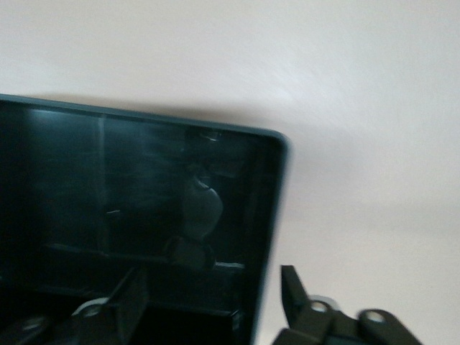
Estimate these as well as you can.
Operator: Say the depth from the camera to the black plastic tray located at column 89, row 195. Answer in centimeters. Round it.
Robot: Around 30cm
